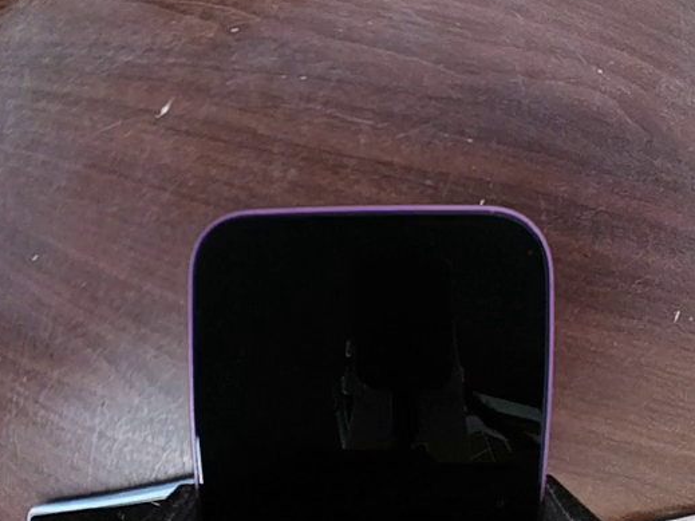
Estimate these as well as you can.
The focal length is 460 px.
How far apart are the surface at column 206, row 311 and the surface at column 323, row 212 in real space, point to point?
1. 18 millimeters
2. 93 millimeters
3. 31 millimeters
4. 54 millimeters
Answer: 3. 31 millimeters
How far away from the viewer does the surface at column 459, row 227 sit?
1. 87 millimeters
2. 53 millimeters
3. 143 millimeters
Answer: 1. 87 millimeters
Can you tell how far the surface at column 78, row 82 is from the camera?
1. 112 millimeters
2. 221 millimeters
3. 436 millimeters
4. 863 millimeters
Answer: 2. 221 millimeters
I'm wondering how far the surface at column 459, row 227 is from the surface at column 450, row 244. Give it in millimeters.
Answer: 4 millimeters
